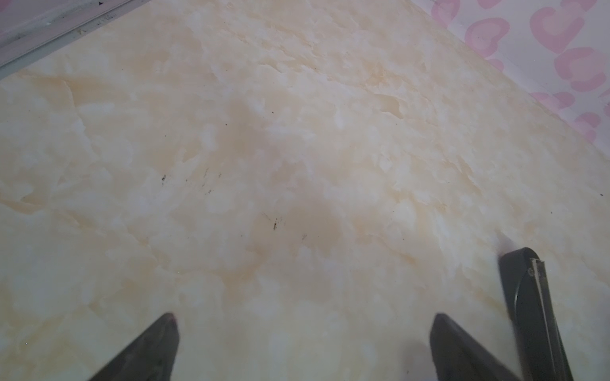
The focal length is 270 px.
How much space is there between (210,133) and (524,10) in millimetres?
486

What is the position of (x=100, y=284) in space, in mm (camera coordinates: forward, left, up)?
(175, 133, -57)

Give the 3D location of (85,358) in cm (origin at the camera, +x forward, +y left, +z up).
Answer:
(16.1, 13.1, -9.3)

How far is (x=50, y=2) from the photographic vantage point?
267 millimetres

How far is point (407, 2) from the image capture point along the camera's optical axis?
1.376 feet

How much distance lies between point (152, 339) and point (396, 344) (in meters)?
0.200

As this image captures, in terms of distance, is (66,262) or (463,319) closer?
(66,262)

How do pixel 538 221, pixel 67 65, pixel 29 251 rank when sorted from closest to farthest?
pixel 29 251 < pixel 67 65 < pixel 538 221

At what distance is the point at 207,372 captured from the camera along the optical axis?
17.7 cm

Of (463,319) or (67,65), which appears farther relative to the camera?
(463,319)

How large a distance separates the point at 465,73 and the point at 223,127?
370 millimetres

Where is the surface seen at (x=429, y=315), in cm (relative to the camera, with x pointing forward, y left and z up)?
(24.1, -11.0, -10.2)

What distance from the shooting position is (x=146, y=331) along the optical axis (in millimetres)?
85

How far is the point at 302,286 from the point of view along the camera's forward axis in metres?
0.215

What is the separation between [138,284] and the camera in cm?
18.1

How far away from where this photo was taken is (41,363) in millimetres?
154

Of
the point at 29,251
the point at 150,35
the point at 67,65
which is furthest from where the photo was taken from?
the point at 150,35

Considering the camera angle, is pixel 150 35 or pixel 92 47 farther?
pixel 150 35

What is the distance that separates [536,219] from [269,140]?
33.4 centimetres

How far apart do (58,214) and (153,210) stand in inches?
2.28

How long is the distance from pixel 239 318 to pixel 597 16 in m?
0.568

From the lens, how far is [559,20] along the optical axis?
0.379 metres

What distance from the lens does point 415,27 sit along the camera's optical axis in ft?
1.307
